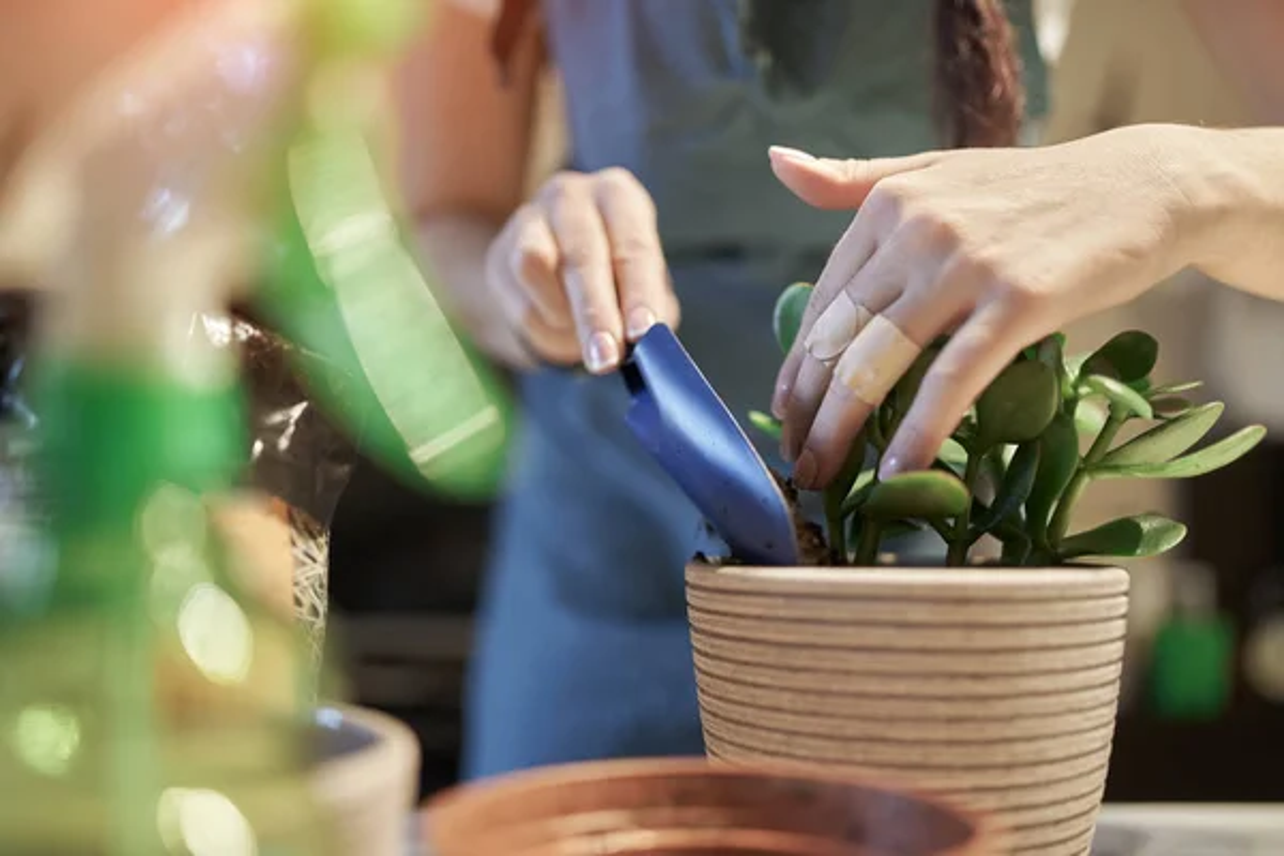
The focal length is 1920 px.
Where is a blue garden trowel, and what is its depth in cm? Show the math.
Pixel: (707, 450)
Endpoints: (636, 345), (782, 563)
Size in the image = √((782 - 636)² + (563 - 345)²) = 262 px
Physical size ≈ 10.2 cm
Distance = focal length · physical size / size in the image = 1920 · 10.2 / 262 = 74.7 cm
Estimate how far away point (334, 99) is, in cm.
59.2
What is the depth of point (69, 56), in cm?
58.5
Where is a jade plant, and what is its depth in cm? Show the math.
Pixel: (1023, 454)
Endpoints: (758, 429), (1263, 433)
Size in the image = √((1263 - 758)² + (433 - 429)²) = 505 px
Physical size ≈ 20.5 cm
Distance = focal length · physical size / size in the image = 1920 · 20.5 / 505 = 77.9 cm
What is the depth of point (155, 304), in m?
0.535
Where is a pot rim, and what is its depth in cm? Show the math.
Pixel: (919, 576)
Endpoints: (688, 572), (1128, 576)
Size in the image = √((1128 - 688)² + (576 - 572)²) = 440 px
Physical size ≈ 15.5 cm
Distance = focal length · physical size / size in the image = 1920 · 15.5 / 440 = 67.6 cm
